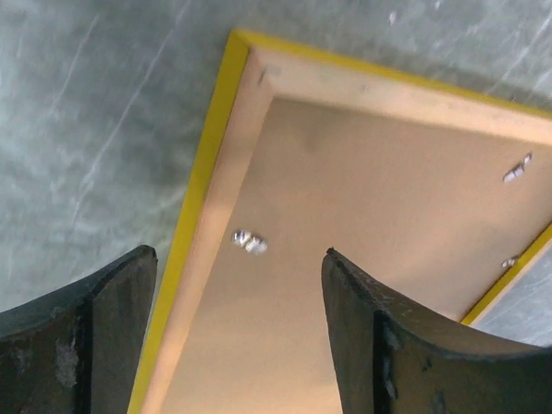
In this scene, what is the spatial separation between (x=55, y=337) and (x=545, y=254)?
479 mm

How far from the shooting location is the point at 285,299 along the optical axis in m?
0.253

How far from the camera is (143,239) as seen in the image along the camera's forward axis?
18.8cm

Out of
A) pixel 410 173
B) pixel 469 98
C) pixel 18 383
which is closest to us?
pixel 18 383

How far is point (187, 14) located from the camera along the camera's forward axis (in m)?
0.134

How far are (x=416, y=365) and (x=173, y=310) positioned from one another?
16.2cm

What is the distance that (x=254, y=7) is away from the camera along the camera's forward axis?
142 mm

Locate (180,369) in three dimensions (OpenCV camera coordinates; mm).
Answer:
(-62, 105, 254)

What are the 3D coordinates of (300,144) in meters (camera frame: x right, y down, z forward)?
(0.011, -0.028, 0.178)

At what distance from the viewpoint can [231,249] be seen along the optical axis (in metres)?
0.202

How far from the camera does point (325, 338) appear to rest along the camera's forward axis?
0.314 m

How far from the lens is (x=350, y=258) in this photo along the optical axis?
255 mm

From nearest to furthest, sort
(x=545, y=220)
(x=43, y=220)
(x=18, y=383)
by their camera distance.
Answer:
(x=18, y=383) < (x=43, y=220) < (x=545, y=220)

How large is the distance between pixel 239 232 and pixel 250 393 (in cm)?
18.6

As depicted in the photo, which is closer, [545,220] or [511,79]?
[511,79]

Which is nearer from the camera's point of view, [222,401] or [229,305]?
[229,305]

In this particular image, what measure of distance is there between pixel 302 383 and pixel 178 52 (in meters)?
0.306

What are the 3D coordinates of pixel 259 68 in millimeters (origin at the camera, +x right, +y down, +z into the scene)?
(-6, -47, 136)

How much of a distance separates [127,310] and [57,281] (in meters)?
0.092

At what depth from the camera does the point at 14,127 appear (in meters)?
0.132

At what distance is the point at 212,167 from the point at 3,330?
3.87 inches

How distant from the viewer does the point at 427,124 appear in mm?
204

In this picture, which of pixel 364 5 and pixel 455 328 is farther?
pixel 364 5
